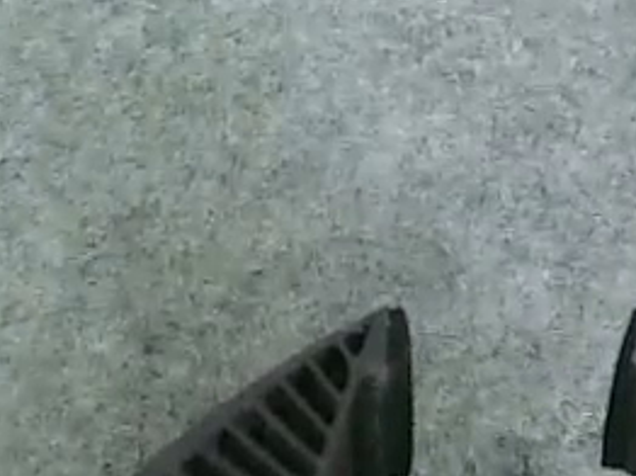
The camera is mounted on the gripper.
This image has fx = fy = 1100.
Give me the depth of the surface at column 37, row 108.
254 millimetres
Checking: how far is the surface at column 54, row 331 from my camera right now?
237 millimetres
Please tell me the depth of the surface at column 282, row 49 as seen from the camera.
256 millimetres
